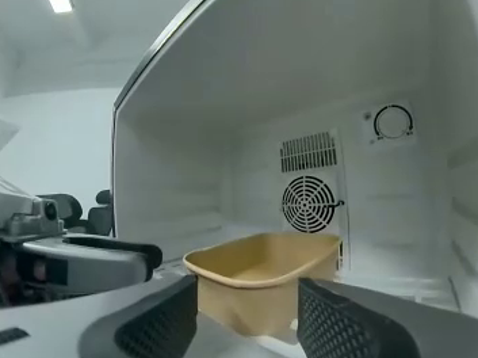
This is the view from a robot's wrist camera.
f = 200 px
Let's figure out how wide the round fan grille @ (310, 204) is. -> 8.0cm.
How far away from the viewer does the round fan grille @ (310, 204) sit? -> 27.5cm.
